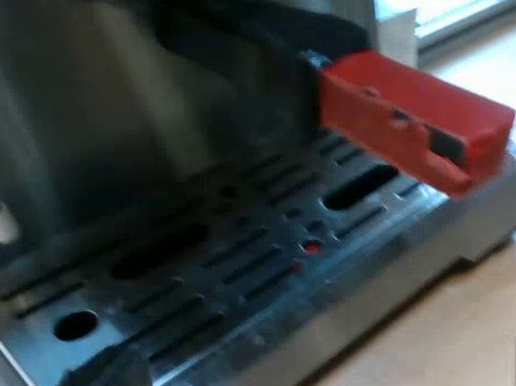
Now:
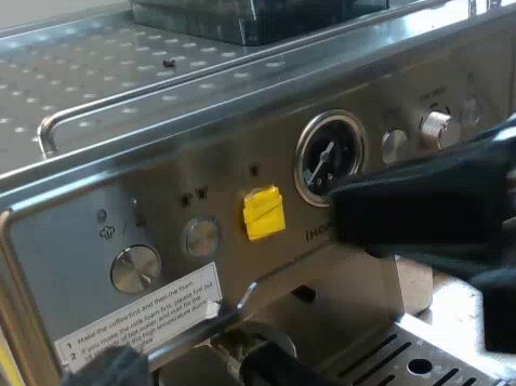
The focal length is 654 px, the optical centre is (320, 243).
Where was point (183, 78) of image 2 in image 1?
out of view
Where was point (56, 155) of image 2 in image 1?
out of view
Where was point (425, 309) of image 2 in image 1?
hidden
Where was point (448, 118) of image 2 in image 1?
out of view
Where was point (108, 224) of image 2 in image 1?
out of view
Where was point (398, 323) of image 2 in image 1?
hidden
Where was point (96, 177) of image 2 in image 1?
out of view
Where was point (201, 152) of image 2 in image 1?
out of view
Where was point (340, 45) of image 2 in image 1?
out of view
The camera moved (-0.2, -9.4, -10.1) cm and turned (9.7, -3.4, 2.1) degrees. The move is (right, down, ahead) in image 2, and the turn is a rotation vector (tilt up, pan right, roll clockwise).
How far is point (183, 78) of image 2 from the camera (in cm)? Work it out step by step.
Match in image 1: out of view, so can't triangulate
Estimated depth ≈ 28.6 cm
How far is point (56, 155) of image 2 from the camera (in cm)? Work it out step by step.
Match in image 1: out of view, so can't triangulate
Estimated depth ≈ 21.9 cm
